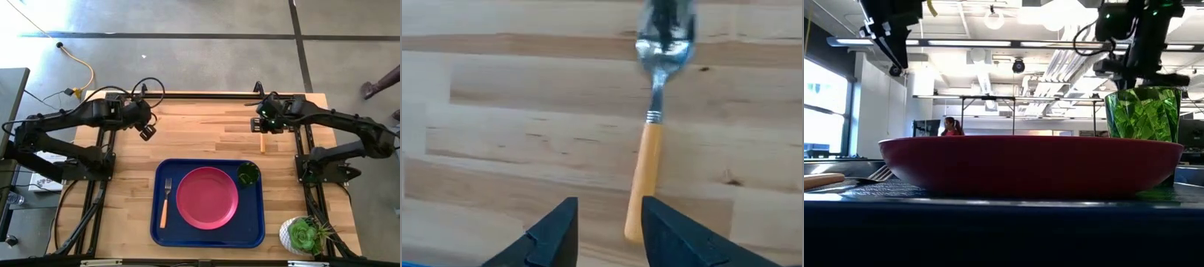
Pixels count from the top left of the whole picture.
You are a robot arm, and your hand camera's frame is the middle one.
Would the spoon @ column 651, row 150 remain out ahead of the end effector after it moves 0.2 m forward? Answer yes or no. No
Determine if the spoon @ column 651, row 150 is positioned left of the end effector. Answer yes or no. No
